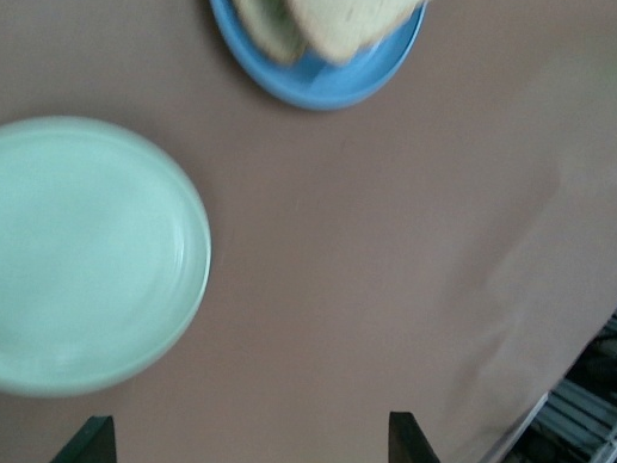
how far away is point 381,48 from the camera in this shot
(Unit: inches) 16.4 inches.
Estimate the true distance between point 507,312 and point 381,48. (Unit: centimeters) 41.8 centimeters.
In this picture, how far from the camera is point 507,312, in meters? 0.650 meters.
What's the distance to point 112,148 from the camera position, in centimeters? 32.4 centimeters.
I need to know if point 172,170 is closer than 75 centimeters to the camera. Yes.
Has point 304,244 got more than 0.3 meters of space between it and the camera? Yes.
